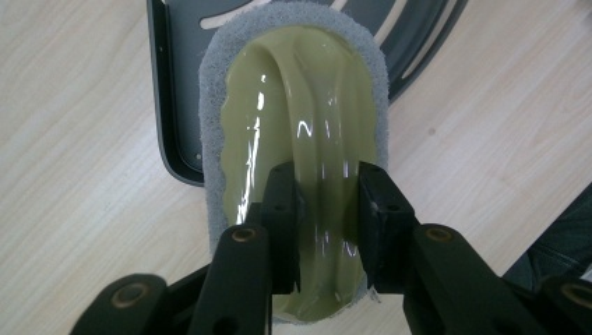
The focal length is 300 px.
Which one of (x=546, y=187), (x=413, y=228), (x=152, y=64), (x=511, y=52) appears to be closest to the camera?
(x=413, y=228)

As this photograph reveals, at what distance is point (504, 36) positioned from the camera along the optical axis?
0.247 metres

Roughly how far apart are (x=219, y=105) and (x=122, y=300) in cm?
7.2

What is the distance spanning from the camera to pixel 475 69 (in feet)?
0.814

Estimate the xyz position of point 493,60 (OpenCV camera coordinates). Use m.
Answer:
(0.164, -0.089, 0.249)

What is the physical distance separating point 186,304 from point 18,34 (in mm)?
239

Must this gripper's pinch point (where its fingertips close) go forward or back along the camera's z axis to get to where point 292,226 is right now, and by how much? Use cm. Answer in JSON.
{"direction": "back", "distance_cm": 3.9}

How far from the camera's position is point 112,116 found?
216 millimetres

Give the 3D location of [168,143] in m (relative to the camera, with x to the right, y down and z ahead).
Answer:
(-0.084, -0.016, 0.198)

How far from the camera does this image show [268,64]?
10.0cm

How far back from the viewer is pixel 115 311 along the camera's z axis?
2.05 inches

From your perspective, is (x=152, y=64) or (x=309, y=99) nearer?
(x=309, y=99)

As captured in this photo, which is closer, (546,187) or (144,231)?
(144,231)

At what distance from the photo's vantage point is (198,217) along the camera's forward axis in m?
0.235

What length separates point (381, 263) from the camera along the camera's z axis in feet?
0.258

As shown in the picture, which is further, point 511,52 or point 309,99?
point 511,52

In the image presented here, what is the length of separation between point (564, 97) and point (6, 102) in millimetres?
437

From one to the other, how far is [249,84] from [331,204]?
48 mm

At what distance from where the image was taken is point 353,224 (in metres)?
0.098

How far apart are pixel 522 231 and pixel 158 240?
0.321m

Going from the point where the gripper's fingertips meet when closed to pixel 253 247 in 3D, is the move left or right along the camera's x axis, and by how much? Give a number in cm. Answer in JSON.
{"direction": "left", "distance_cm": 1.9}

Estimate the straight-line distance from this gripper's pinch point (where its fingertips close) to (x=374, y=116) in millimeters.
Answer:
37

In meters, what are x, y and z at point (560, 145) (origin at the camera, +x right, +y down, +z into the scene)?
(0.238, -0.020, 0.271)

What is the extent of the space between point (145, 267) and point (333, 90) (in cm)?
21.5

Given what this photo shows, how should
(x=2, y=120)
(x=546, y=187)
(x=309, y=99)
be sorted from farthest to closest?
1. (x=546, y=187)
2. (x=2, y=120)
3. (x=309, y=99)

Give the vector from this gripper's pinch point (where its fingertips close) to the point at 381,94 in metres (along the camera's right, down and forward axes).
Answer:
(0.027, -0.039, 0.014)

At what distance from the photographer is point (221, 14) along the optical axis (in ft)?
0.699
